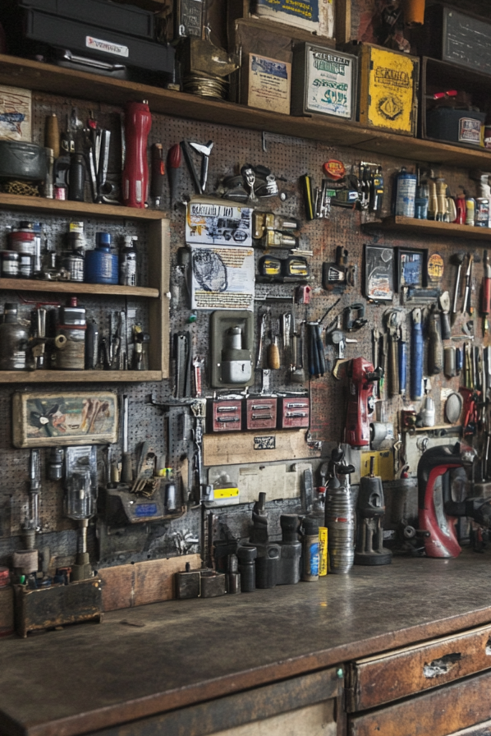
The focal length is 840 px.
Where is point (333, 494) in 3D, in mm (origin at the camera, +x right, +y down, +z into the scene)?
(290, 416, 2720)

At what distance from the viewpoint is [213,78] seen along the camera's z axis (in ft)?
8.04

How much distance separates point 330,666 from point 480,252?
2000 millimetres

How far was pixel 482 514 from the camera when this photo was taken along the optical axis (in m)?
2.95

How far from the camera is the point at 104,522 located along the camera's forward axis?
2368 millimetres

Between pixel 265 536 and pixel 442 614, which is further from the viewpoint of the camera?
pixel 265 536

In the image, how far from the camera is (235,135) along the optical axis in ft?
8.78

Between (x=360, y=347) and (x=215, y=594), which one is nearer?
(x=215, y=594)

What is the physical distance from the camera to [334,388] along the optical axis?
2.92 m

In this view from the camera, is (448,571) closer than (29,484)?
No

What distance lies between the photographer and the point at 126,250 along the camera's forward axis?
2.43 meters

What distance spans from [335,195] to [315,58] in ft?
1.49

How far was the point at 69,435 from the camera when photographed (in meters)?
2.32

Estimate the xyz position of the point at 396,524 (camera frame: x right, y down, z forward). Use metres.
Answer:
(0.56, 0.58, 3.06)

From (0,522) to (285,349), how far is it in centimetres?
108

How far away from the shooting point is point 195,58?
2.40 metres

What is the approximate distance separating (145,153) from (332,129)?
2.08ft

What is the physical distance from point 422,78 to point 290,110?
1.86 ft

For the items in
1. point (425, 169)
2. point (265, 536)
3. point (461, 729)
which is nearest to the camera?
point (461, 729)

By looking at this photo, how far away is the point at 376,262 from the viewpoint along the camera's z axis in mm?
3021

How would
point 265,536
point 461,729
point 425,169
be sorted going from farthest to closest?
point 425,169
point 265,536
point 461,729

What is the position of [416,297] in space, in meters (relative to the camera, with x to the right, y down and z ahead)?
(0.64, -0.26, 3.12)

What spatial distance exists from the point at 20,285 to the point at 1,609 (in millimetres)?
810
